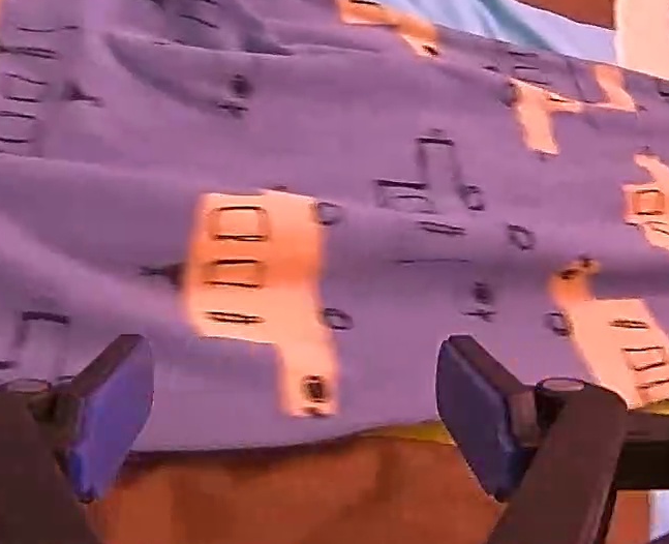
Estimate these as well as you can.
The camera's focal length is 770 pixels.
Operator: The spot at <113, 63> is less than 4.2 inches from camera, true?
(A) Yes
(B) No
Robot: B
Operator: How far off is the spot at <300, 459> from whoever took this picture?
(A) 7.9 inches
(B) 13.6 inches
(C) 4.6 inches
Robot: A
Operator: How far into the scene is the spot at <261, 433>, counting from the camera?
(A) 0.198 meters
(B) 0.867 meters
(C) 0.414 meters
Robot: A
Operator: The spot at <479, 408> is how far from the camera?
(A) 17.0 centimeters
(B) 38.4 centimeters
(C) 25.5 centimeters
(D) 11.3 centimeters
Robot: D
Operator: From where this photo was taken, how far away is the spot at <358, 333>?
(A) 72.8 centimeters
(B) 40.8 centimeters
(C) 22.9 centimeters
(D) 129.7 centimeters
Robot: C
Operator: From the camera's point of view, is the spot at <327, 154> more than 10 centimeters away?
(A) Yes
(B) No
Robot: A
